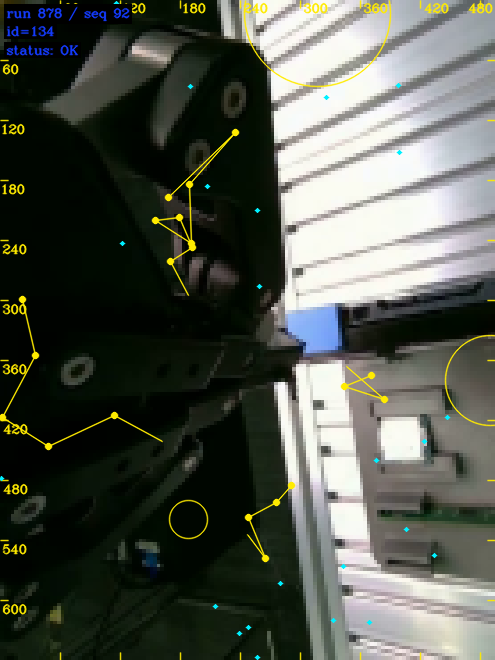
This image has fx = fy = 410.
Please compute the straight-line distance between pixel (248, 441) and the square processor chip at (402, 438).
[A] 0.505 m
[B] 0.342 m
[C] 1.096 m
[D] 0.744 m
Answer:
C
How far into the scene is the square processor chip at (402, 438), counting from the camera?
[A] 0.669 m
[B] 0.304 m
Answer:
B
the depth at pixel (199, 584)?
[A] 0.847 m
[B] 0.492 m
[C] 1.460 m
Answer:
C
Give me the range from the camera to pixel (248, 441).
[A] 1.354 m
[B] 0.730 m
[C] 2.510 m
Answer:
A
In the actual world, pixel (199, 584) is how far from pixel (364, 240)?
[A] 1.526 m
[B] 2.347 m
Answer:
A
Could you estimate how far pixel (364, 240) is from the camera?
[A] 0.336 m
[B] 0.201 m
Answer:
A
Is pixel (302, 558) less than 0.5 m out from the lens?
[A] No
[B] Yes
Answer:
B
